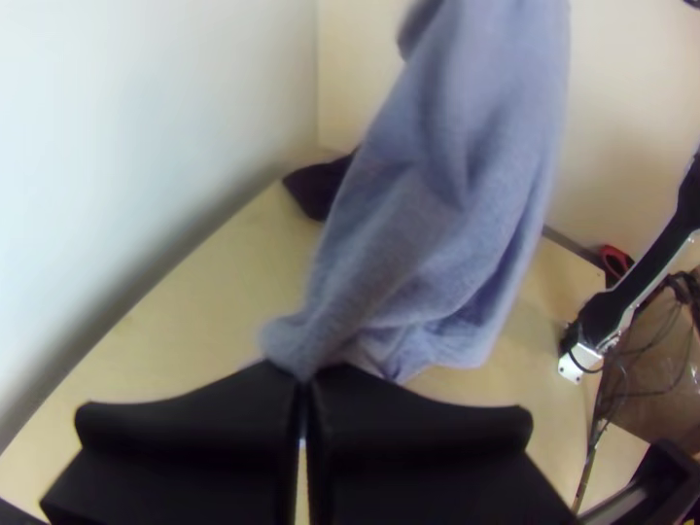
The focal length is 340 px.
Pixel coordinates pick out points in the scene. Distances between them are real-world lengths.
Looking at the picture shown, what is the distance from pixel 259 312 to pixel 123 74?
488 millimetres

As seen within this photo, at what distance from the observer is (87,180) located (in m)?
0.447

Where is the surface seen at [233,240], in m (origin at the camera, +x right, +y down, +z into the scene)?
(-0.209, -0.040, 0.581)

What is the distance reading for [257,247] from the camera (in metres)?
0.574

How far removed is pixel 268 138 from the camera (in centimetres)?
90.8

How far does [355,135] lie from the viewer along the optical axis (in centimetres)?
112.1

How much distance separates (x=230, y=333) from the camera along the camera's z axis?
1.507ft

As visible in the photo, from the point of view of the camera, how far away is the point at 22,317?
0.391 meters

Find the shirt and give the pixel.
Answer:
(451, 205)

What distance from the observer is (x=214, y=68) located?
23.92 inches

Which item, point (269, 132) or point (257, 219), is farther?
point (269, 132)

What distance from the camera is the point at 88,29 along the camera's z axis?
314 mm

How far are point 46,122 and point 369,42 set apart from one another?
870 millimetres

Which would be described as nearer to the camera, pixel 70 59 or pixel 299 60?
pixel 70 59

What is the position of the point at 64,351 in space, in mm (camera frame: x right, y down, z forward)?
(-596, 191, 500)

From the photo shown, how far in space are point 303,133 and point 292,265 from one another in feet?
2.214

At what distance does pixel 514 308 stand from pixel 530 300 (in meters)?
0.043
